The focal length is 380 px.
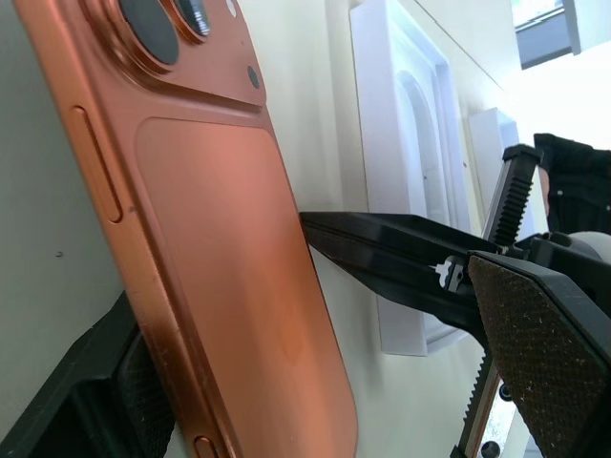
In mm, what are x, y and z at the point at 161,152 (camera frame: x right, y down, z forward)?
(-25, -14, 65)

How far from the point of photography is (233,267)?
0.081 m

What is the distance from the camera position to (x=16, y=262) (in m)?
0.071

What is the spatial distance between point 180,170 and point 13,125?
3.5cm

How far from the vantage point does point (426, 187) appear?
238 millimetres

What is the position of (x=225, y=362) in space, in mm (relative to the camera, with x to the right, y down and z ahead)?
(-15, 24, 69)

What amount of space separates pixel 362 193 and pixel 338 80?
0.055 m

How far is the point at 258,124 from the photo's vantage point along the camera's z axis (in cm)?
11.3

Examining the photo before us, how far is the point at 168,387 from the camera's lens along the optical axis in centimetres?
6.1

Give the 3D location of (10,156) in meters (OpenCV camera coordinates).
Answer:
(-0.057, -0.014, 0.072)

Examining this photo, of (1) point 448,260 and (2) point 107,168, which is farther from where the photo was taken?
(1) point 448,260

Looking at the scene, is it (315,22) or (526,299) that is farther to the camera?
(315,22)

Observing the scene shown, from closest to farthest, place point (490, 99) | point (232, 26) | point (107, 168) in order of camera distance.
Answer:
1. point (107, 168)
2. point (232, 26)
3. point (490, 99)

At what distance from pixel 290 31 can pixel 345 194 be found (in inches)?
2.85

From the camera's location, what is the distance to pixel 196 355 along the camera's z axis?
63 millimetres

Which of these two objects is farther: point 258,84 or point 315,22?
point 315,22

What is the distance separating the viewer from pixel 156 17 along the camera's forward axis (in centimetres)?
7.0

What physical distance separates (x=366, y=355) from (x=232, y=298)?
0.356ft

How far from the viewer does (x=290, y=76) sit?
15.3cm

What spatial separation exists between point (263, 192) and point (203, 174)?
0.094ft

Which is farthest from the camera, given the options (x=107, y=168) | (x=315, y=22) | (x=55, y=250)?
(x=315, y=22)

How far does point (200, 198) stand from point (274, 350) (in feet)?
0.134

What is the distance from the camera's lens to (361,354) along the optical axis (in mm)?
165
